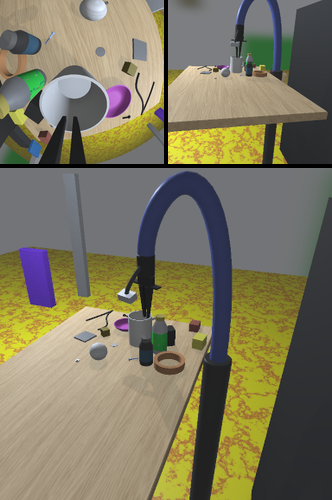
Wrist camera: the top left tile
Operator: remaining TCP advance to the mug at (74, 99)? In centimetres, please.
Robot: 8.0 centimetres
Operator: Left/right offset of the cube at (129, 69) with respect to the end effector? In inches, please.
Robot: 5.1 inches to the right
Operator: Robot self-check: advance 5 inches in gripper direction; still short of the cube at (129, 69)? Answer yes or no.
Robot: no
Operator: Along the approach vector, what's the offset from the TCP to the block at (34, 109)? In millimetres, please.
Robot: 26 millimetres
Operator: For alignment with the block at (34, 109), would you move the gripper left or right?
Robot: left
